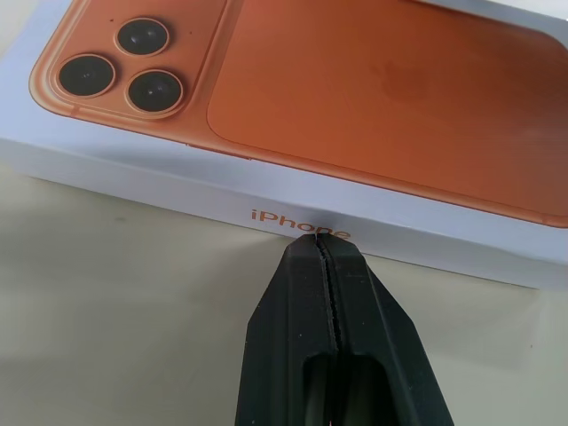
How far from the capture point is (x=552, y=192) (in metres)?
0.092

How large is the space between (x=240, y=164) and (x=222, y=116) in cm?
1.4

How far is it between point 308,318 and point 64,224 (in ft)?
0.258

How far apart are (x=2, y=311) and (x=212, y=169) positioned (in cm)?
6.6

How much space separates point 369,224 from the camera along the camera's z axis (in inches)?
3.40

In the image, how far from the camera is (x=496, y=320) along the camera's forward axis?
0.349 ft

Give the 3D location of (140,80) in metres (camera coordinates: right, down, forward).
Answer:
(-0.037, -0.035, 0.090)

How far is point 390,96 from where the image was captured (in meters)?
0.097

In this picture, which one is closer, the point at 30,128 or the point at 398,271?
the point at 30,128

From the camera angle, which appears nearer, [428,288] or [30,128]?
[30,128]

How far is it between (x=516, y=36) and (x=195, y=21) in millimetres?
105

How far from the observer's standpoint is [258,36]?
0.325 feet

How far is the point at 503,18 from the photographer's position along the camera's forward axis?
11.9 cm

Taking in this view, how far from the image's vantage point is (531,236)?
0.087 meters

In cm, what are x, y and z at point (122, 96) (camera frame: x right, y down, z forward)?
(-4.1, -3.0, 8.8)

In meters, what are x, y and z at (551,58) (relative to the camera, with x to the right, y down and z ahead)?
(0.088, -0.052, 0.114)

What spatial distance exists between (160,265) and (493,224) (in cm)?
8.9

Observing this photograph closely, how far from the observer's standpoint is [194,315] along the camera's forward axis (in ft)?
0.305

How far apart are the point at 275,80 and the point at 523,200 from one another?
0.073 metres

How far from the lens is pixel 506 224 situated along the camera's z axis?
3.44 inches
